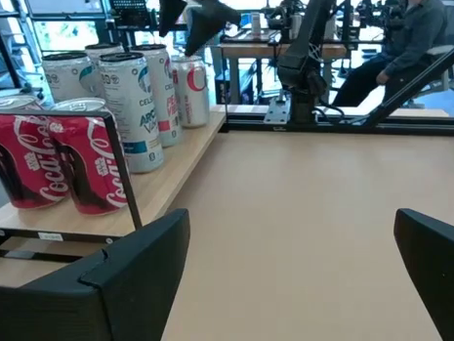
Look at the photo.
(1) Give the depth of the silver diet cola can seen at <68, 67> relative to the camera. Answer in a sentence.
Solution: The silver diet cola can seen at <68, 67> has a depth from the camera of 15.5 in.
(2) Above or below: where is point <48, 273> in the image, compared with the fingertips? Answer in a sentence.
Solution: Point <48, 273> appears below the fingertips in the image.
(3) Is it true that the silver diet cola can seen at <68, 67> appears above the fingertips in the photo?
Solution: Yes.
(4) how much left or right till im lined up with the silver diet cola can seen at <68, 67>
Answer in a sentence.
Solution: Laterally, the silver diet cola can seen at <68, 67> lies away from the gripper tips by 10.1 in to the left.
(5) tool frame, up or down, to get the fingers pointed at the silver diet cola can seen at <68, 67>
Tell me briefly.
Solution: Shift up.
